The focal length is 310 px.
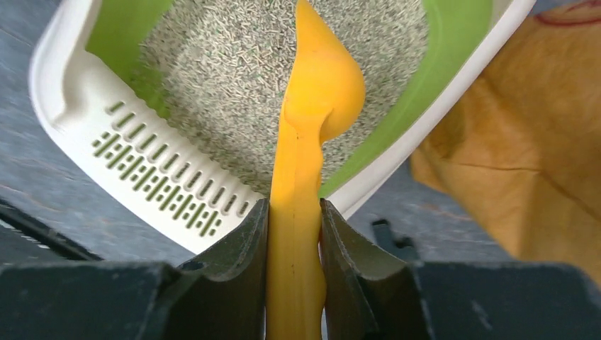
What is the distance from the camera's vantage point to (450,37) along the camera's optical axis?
0.30 m

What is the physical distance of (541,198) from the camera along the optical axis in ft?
0.86

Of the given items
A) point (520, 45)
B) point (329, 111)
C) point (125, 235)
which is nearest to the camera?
point (329, 111)

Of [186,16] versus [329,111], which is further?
[186,16]

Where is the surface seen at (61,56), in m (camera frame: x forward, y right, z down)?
(0.219, -0.173, -0.083)

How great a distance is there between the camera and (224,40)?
29.5 cm

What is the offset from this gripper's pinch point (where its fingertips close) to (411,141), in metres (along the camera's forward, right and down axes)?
(0.059, 0.079, -0.038)

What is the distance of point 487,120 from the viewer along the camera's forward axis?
0.28m

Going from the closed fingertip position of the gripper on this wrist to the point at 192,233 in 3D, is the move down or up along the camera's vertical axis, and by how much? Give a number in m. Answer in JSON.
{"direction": "down", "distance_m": 0.036}

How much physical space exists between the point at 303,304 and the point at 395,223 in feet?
0.95

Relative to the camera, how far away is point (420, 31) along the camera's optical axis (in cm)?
32.5

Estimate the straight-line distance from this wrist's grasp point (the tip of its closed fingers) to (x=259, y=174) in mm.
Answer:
178

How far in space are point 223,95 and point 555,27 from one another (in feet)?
0.90

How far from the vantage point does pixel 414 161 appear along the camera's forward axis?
34.2 centimetres

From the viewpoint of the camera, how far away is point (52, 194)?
339 mm

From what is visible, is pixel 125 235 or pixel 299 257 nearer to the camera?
pixel 299 257

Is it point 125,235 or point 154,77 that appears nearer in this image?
point 154,77

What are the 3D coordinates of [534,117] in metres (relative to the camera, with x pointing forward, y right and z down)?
(0.240, 0.186, -0.042)

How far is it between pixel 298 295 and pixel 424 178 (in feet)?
0.93

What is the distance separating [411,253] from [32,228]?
440 millimetres

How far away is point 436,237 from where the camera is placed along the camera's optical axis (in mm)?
375

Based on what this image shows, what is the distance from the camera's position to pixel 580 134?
206 mm

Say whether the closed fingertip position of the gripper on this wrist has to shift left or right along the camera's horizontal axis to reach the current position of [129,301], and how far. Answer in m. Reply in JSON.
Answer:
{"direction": "left", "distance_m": 0.016}

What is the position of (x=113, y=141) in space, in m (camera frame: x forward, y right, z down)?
(0.245, -0.150, -0.024)

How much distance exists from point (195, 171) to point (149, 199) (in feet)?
0.14

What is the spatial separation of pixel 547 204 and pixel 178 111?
356 mm

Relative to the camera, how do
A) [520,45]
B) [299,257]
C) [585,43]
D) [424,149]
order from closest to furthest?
[299,257] < [585,43] < [520,45] < [424,149]
